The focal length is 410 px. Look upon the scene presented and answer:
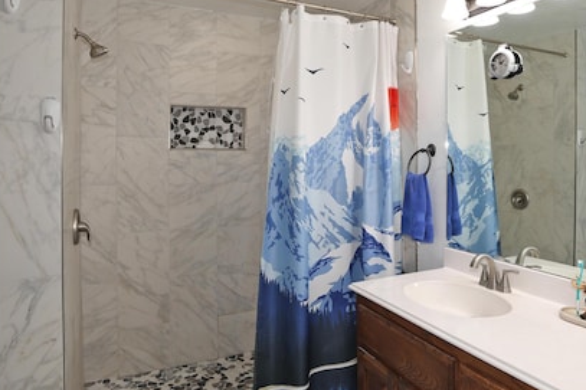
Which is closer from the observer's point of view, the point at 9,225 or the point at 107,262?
the point at 9,225

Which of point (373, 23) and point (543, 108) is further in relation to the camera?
point (373, 23)

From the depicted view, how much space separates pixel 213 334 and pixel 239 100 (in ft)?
5.40

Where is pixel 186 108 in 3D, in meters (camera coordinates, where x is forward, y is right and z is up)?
(2.86, -0.71, 0.59)

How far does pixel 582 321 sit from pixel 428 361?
0.50 meters

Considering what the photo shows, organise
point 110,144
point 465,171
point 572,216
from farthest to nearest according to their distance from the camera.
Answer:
point 110,144, point 465,171, point 572,216

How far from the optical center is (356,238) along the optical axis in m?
2.22

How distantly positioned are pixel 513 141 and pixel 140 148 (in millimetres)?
2196

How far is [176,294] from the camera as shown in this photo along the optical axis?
2.87 meters

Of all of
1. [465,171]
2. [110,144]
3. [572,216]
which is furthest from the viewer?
[110,144]

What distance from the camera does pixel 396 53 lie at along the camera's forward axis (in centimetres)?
230

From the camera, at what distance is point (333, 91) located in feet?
6.95

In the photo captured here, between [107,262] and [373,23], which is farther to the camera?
[107,262]

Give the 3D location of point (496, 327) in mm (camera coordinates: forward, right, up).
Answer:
(1258, 645, -417)

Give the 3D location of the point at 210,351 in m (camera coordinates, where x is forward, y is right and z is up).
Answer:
(2.97, -0.55, -1.08)

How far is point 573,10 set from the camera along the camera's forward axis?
4.69 feet

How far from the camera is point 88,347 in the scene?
2.71m

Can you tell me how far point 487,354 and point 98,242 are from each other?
235cm

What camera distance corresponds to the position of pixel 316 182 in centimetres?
209

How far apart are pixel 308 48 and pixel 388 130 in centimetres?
60

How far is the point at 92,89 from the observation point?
2608mm

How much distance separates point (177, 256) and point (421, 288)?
67.5 inches

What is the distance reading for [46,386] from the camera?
177 centimetres
